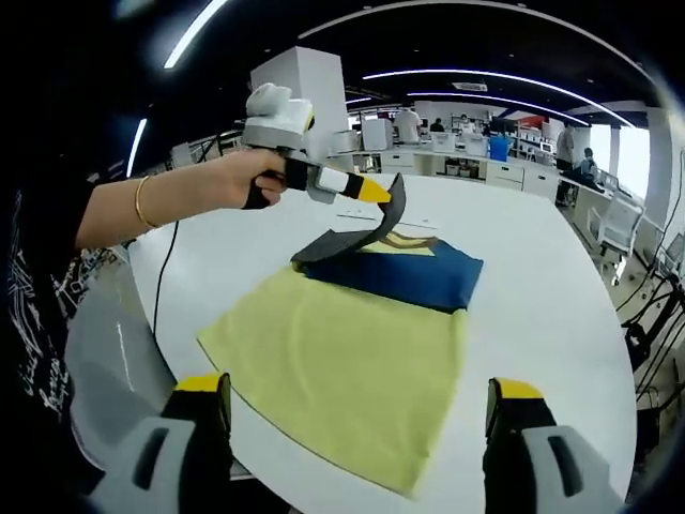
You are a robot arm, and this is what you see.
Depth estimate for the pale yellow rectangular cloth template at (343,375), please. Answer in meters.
About 0.237m
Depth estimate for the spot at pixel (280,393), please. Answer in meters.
About 0.221m
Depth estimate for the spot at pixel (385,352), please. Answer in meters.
About 0.256m
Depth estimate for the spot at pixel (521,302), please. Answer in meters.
About 0.283m
